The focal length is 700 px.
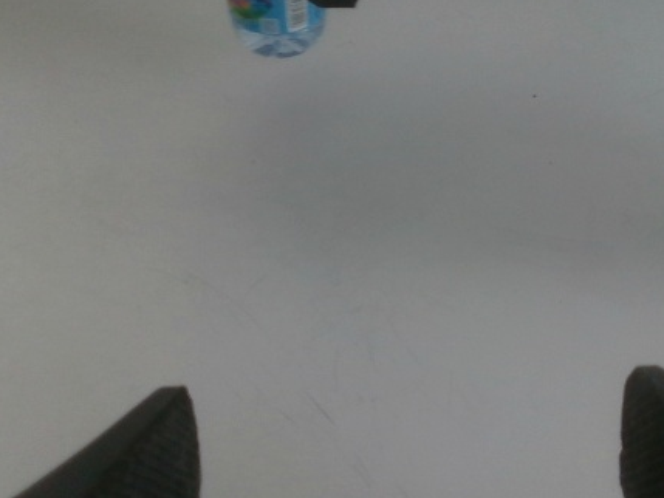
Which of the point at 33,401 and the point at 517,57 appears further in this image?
the point at 517,57

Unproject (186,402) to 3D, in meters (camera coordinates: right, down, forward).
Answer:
(-0.023, 0.025, 0.116)

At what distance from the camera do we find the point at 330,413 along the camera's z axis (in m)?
0.389

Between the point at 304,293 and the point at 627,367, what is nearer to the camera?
the point at 627,367

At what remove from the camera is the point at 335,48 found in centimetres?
56.2

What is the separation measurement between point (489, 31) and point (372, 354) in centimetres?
30.8

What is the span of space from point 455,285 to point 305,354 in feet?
0.336

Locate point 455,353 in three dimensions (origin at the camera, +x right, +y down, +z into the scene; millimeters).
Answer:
(72, 61, 405)

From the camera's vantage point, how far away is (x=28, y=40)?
574 mm

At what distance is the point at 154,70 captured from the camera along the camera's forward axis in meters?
0.552

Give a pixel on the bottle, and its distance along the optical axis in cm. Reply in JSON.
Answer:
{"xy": [277, 16], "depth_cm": 41.7}

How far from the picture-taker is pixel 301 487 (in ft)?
1.204

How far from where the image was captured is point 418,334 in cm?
41.4

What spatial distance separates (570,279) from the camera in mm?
430

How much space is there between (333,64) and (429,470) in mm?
324

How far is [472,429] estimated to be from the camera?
1.243ft

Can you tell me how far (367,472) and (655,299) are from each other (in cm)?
20.7

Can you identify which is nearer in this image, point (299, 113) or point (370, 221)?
point (370, 221)
